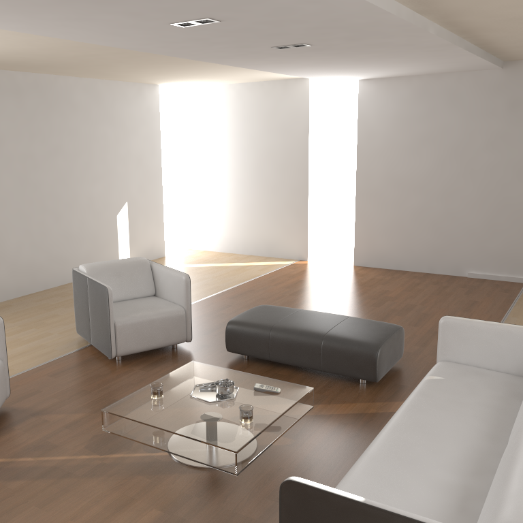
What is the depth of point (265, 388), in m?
3.615
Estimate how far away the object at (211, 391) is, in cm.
362.0
